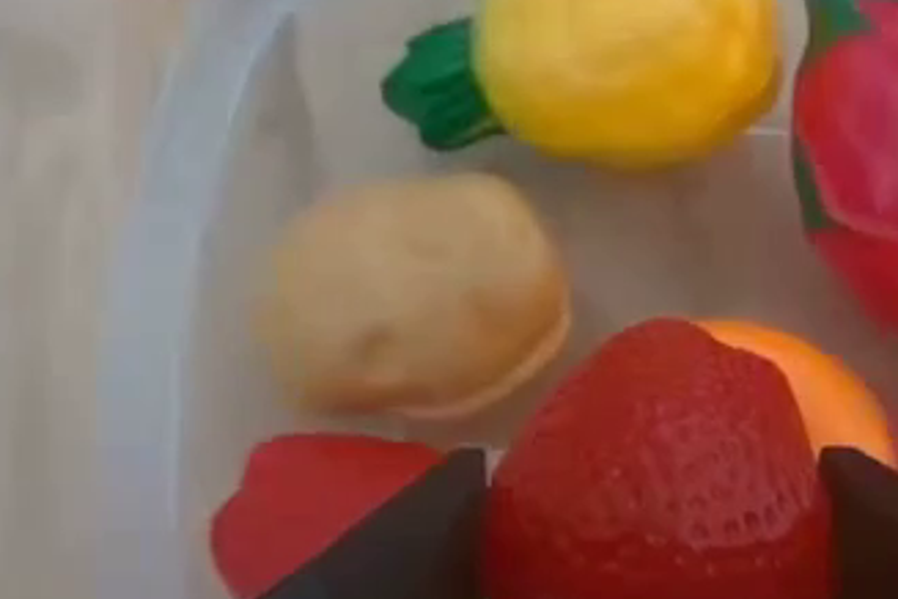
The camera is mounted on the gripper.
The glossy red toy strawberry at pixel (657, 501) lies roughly two centimetres from the fingertips.
